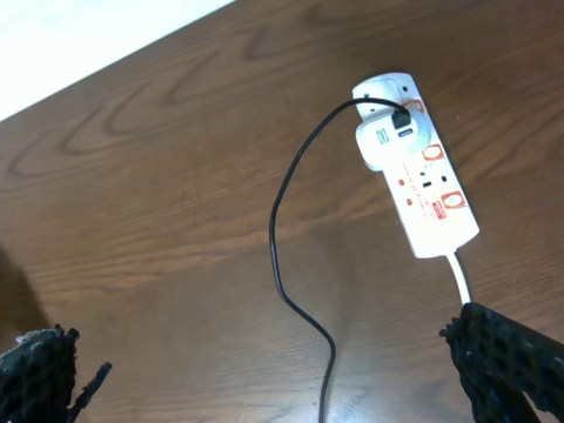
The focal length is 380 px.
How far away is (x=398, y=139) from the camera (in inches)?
15.46

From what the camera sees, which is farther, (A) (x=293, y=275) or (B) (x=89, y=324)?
(B) (x=89, y=324)

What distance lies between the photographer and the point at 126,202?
0.533 meters

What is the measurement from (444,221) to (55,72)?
59.1 centimetres

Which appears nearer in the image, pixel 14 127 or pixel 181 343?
pixel 181 343

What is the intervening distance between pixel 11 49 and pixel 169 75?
221 millimetres

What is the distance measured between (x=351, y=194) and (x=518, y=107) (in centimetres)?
19.5

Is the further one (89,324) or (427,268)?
(89,324)

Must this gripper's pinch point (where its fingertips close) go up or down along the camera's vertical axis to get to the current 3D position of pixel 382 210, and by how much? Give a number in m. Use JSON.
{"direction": "up", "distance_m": 0.035}

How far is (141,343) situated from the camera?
1.605 feet

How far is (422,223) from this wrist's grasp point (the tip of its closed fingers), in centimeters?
34.5

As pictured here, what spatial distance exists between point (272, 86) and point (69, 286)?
407 mm

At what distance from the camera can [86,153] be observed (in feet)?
1.861

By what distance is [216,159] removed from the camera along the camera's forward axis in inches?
19.90

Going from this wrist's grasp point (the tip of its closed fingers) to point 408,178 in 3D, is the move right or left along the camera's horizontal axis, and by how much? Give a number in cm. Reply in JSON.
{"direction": "right", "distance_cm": 14.1}

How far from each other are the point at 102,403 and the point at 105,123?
0.403 m

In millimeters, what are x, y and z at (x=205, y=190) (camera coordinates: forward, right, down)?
(502, -103, -27)

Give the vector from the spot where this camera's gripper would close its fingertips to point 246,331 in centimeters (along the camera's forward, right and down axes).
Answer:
(36.1, -3.5, 11.0)

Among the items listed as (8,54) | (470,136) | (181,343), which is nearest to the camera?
(470,136)

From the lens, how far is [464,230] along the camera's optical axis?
392 mm

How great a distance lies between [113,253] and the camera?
524mm

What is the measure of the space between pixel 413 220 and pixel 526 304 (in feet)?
0.434

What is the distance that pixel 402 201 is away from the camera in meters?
0.414

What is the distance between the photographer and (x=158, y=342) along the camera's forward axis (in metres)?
0.483

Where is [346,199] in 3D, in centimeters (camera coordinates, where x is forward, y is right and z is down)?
(45.1, 7.3, -1.4)

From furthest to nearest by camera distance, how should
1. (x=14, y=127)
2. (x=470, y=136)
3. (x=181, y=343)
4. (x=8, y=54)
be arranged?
(x=14, y=127)
(x=8, y=54)
(x=181, y=343)
(x=470, y=136)

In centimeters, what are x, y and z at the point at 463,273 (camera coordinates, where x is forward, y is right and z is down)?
(40.8, 18.6, 6.4)
